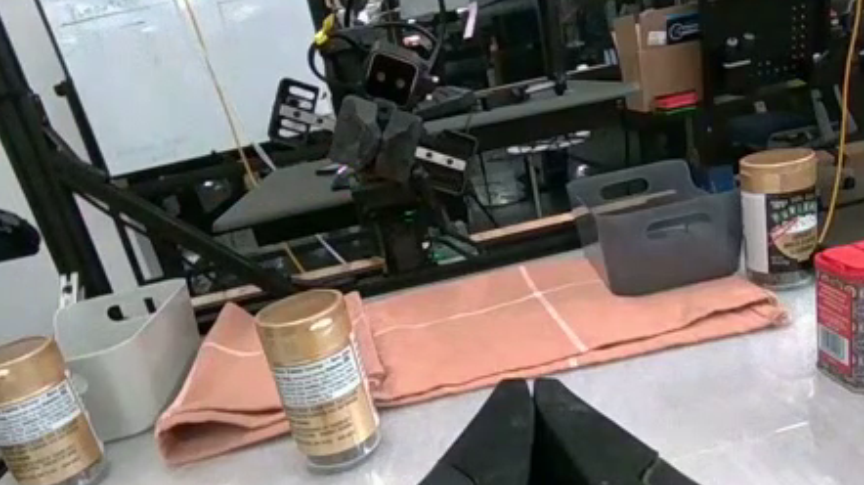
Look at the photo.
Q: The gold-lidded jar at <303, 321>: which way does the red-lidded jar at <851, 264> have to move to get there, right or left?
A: left
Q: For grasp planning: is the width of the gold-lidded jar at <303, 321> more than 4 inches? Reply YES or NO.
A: NO.
